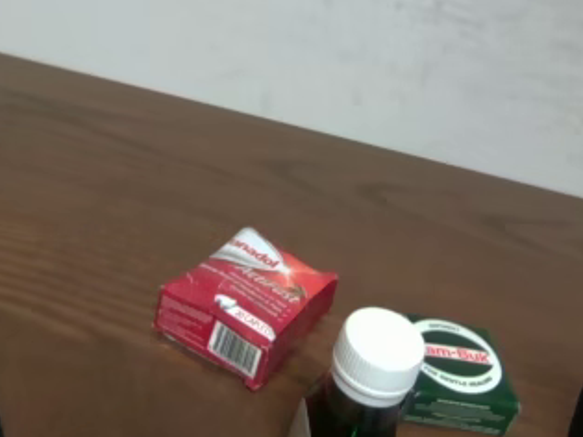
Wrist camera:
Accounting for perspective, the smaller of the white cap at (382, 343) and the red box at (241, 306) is the white cap.
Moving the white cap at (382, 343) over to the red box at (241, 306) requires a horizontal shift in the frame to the left.
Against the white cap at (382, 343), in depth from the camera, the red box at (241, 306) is farther.
